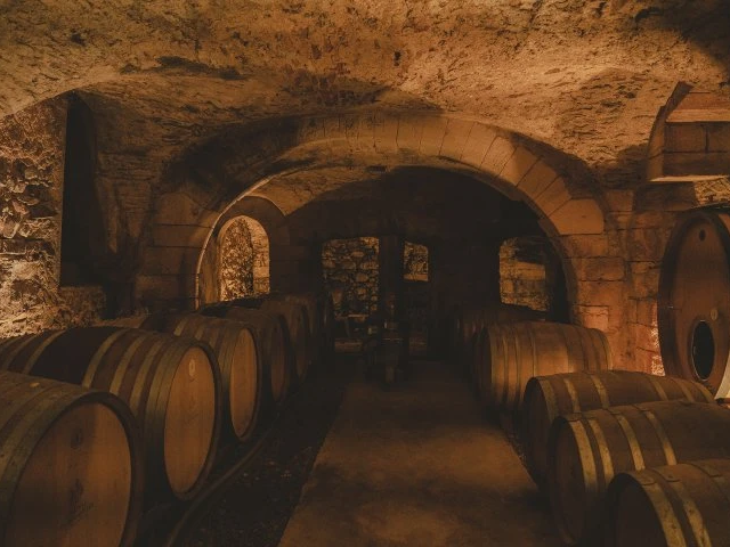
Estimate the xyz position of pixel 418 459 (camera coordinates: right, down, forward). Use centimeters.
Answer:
(40, 140, 368)

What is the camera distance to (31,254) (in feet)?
13.1

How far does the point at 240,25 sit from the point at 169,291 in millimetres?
3395

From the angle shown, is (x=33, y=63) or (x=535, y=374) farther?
(x=535, y=374)

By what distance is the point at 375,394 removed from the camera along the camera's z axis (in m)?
5.58

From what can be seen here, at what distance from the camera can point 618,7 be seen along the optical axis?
258cm

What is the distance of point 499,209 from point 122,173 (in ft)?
19.6

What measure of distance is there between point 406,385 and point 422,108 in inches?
128

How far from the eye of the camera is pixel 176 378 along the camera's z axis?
252 centimetres

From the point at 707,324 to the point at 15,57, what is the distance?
4275mm

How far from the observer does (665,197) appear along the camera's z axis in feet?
15.5

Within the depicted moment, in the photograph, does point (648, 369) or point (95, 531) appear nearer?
point (95, 531)

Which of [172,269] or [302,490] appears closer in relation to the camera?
[302,490]

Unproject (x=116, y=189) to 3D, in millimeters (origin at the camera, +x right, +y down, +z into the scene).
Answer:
(-2572, -869, 5074)

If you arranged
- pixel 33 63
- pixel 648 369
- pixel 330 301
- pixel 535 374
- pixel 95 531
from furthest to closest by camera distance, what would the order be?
pixel 330 301, pixel 648 369, pixel 535 374, pixel 33 63, pixel 95 531

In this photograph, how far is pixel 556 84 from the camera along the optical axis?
371 centimetres

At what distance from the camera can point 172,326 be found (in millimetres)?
3573

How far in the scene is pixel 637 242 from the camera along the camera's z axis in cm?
490

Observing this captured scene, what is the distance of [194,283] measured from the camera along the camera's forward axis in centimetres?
564

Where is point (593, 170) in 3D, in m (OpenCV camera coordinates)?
(2.24, -1.01, 4.82)

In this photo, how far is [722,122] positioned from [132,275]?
5.74m

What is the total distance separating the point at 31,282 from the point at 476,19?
3878 millimetres

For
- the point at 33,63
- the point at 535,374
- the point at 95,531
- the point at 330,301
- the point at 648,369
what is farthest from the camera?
the point at 330,301
